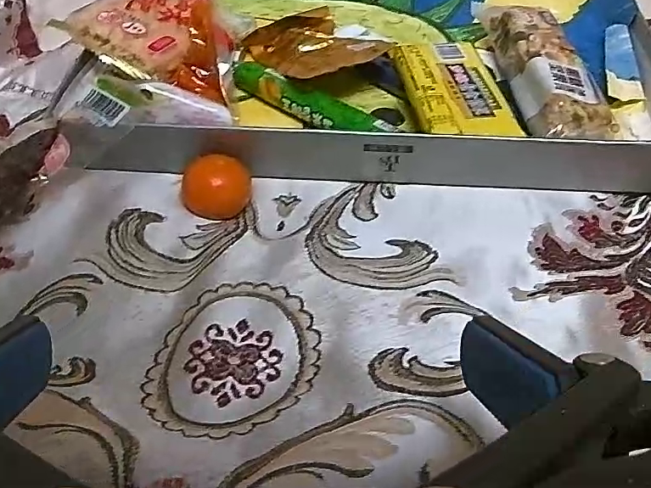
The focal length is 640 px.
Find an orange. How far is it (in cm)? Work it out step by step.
Location: (217, 184)
Edge pixels: (181, 186), (251, 186)
Span in pixels = 251 - 181 = 70 px
Real span ≈ 3.4 cm
Distance = focal length * real span / span in pixels = 640 * 3.4 / 70 = 31.1 cm
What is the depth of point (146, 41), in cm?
36.2
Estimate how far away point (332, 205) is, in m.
0.311
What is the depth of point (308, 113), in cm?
34.5
